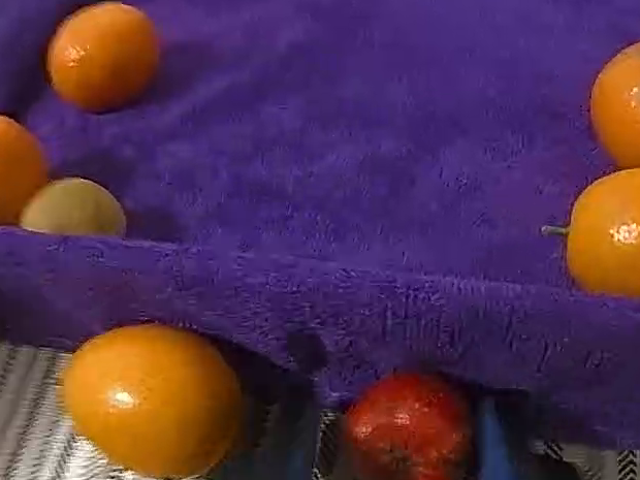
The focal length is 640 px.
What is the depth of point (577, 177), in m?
0.164
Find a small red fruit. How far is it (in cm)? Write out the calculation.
Pixel: (408, 434)
Opposite edges: (345, 442), (473, 432)
Span in pixels = sqrt((473 - 345)^2 + (442 - 432)^2) = 128 px
Actual span ≈ 2.3 cm
Depth = focal length * actual span / span in pixels = 640 * 2.3 / 128 = 11.5 cm
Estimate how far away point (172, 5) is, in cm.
25.2
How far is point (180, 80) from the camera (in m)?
0.213
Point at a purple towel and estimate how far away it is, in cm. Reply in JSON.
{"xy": [387, 38], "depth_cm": 21.6}
